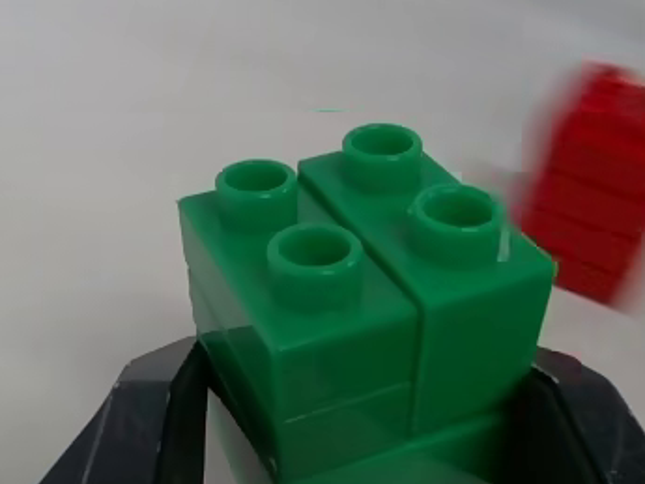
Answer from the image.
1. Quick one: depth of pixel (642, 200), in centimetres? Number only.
16
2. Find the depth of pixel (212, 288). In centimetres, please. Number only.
9
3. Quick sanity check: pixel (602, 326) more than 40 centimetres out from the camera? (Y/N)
N
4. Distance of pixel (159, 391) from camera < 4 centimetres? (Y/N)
N
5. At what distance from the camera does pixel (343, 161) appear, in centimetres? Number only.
9
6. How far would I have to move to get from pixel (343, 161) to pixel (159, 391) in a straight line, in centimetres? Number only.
4
